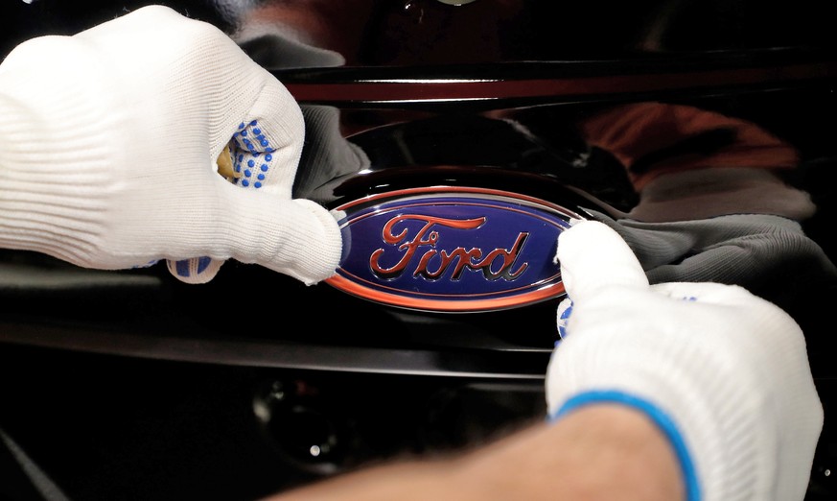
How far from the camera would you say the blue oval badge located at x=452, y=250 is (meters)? 0.285
